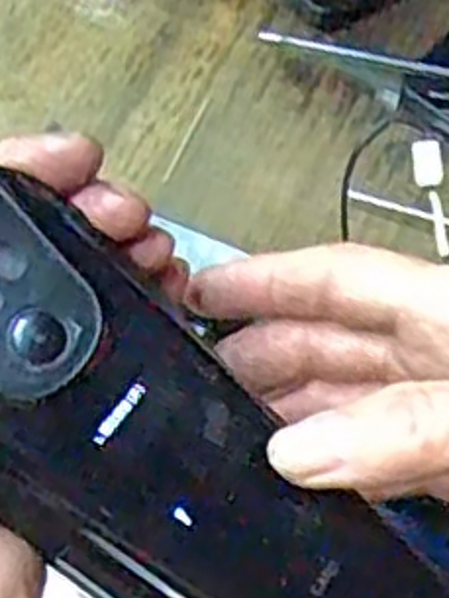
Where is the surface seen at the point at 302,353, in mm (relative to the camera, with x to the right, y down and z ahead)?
(23, 16, 320)

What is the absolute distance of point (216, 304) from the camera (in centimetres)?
32.4

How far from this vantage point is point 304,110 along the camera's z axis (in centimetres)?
61.2

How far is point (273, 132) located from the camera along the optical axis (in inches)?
23.92

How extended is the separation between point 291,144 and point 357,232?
0.209 ft

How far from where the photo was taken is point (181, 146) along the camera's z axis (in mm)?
605

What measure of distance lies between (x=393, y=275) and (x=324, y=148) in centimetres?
31.9

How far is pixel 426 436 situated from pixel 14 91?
1.476 feet

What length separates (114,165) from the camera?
0.595 meters

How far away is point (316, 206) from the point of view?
22.97 inches

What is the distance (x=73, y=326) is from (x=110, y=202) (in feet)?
0.126

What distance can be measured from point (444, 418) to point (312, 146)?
384 mm

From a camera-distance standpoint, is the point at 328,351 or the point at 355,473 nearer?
the point at 355,473

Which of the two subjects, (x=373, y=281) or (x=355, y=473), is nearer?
(x=355, y=473)

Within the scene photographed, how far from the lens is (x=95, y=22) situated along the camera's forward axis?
2.146ft

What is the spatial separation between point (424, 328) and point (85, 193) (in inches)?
3.63

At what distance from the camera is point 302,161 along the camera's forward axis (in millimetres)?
597

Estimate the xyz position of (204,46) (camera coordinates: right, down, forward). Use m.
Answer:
(-0.010, -0.140, 0.635)

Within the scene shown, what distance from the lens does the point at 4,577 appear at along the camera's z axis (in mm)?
263

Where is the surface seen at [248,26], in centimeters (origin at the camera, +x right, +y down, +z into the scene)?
(1.4, -15.3, 64.4)
